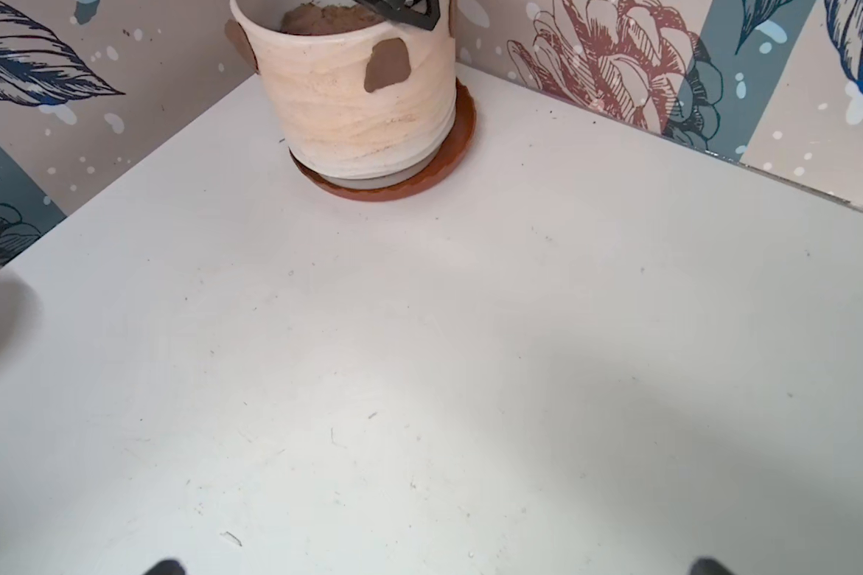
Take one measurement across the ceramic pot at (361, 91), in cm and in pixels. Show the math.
True size ≈ 18.4 cm
Edge pixels: (259, 73), (455, 75)
Apparent size = √((455 - 259)² + (75 - 73)²) = 196 px
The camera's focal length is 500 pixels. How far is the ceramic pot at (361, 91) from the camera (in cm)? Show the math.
Depth = focal length × true size / apparent size = 500 × 18.4 / 196 = 46.9 cm
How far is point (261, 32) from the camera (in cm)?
42.4
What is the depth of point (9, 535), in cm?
38.3
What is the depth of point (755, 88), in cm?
51.4
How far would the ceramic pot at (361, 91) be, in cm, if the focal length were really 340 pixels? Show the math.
Depth = focal length × true size / apparent size = 340 × 18.4 / 196 = 31.9 cm
